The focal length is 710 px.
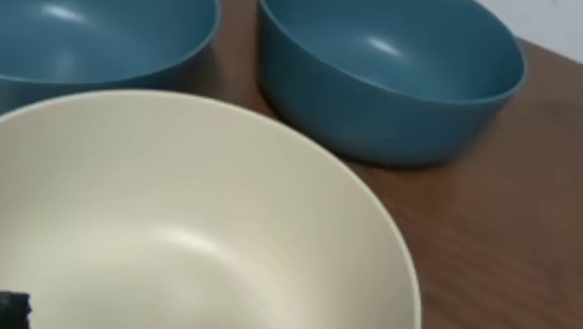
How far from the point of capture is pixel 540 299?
1.177ft

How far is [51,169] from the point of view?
288mm

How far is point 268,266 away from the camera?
0.306 metres

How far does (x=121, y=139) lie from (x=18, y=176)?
4.1 centimetres

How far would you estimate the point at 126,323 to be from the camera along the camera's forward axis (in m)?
0.284

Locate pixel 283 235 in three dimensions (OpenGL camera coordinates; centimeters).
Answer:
(-0.2, -2.9, -30.3)

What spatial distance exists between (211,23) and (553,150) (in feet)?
0.817

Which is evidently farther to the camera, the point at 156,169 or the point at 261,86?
the point at 261,86

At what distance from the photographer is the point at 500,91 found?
408mm

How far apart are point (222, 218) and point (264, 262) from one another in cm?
2.6

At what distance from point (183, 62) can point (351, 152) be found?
108 millimetres

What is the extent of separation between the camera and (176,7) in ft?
1.292

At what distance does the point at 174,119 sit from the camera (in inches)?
11.82

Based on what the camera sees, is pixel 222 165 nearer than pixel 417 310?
No

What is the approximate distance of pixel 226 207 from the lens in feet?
1.016

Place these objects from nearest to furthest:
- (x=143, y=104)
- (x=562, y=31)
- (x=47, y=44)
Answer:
(x=143, y=104)
(x=47, y=44)
(x=562, y=31)

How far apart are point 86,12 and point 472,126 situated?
230mm

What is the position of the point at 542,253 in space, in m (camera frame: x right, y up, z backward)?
(0.137, -0.048, -0.385)

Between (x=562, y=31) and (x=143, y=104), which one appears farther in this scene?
(x=562, y=31)

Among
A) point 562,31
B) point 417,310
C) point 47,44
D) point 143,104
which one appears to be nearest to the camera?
point 417,310

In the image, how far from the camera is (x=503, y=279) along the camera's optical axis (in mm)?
363

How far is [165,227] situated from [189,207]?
0.013m

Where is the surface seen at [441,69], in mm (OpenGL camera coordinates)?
(101, 64, -466)
